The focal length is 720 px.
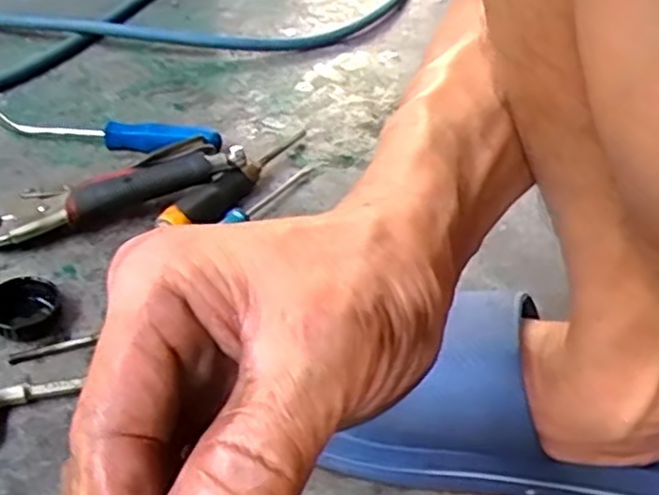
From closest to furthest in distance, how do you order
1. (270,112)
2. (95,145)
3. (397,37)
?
(95,145), (270,112), (397,37)

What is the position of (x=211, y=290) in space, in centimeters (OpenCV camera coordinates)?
(-2.9, 1.0, 17.3)

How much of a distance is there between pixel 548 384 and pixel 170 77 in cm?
51.5

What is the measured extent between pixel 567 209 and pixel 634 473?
191 mm

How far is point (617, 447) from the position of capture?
37.7 centimetres

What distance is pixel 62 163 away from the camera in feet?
1.985

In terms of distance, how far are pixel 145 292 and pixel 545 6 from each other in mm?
140

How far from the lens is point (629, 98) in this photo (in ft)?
0.639

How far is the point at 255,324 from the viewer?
169 mm

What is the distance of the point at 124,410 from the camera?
16.2cm

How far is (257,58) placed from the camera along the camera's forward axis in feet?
2.582

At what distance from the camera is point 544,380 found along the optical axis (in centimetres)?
37.9

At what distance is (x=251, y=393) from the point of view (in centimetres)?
15.8

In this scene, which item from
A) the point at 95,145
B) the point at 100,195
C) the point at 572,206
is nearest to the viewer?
the point at 572,206

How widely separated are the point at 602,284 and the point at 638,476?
0.483ft

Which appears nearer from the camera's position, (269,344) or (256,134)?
(269,344)

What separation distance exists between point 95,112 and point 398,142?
0.499 metres

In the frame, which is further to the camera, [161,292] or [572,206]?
[572,206]

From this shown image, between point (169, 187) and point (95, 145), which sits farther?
point (95, 145)

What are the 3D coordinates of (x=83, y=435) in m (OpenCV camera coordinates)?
(-0.055, 0.042, 0.160)

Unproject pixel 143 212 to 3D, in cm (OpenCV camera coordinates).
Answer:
(-14.4, -2.7, 55.6)

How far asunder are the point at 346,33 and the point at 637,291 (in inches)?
24.73

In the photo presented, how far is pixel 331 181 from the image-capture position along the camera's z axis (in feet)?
2.052
